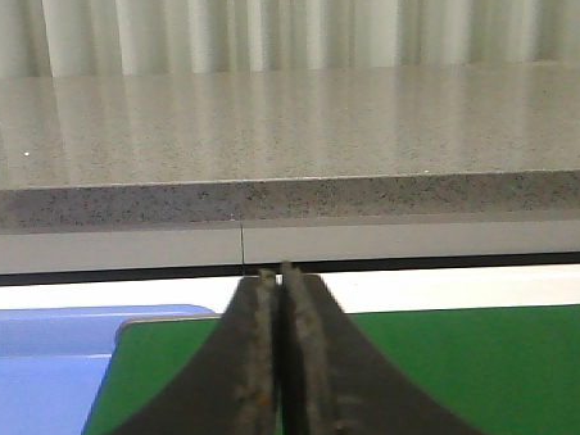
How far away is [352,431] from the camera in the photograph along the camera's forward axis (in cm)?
6.9

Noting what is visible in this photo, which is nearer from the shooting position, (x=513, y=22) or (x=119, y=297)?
(x=119, y=297)

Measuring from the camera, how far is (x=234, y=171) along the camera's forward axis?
23.26 inches

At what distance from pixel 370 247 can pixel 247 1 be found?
61.4cm

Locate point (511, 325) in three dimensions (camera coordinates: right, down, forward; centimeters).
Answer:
(13.2, 6.4, 38.7)

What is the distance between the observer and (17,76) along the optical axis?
1103mm

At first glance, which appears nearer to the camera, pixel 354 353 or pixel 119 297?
pixel 354 353

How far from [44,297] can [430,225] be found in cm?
36.0

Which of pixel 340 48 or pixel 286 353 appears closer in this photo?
pixel 286 353

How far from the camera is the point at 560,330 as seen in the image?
0.380 m

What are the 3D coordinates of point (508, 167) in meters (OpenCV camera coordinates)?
(0.197, -0.045, 0.572)

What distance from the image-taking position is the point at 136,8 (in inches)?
41.27

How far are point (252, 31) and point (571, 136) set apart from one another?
1.944 feet

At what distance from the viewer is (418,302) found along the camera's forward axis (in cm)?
54.6

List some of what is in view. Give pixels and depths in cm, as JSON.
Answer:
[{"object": "green conveyor belt", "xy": [507, 393], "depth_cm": 33.1}]

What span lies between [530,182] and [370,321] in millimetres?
259

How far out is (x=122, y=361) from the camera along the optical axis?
365 millimetres

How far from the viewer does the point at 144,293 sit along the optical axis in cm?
57.2
